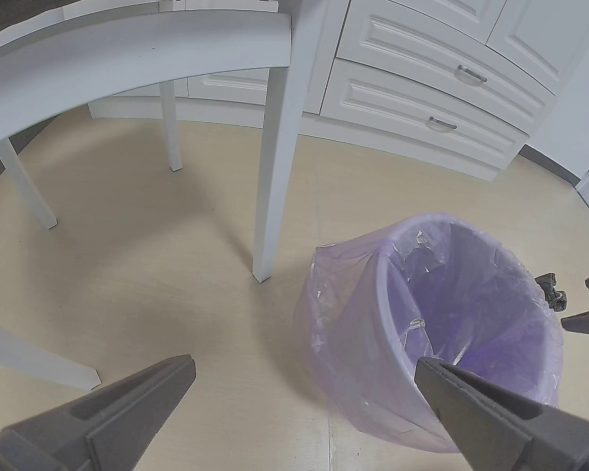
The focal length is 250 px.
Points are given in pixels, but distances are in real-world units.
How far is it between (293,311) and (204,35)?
0.39m

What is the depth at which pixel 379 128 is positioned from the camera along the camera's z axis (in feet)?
2.41

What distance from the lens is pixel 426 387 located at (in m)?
0.08

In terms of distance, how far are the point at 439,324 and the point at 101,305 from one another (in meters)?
0.53

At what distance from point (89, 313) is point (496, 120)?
1200 millimetres

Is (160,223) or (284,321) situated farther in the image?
(160,223)

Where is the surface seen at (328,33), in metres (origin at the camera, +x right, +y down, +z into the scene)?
(0.082, -0.513, 0.515)

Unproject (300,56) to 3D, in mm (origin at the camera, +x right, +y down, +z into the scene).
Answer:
(4, -135, 161)

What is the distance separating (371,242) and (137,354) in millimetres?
373

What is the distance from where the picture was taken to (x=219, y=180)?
58.1 cm

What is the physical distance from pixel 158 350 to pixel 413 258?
380mm

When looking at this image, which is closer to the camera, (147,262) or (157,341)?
(157,341)

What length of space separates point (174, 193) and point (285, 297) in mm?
348

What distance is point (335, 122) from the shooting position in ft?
2.42

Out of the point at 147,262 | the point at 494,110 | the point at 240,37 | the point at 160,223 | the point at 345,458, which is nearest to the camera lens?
the point at 240,37

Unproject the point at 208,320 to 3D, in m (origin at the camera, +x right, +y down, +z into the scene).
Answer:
(-0.141, 0.136, 0.374)

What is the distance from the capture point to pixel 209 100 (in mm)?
675

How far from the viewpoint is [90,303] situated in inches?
13.58

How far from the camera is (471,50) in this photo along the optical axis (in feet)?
1.59

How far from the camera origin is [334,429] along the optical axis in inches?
11.82

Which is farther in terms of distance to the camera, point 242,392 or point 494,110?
point 494,110

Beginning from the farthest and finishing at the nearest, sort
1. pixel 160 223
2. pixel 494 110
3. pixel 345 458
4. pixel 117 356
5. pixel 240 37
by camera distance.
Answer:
pixel 494 110 > pixel 160 223 > pixel 117 356 > pixel 345 458 > pixel 240 37

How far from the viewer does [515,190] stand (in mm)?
911
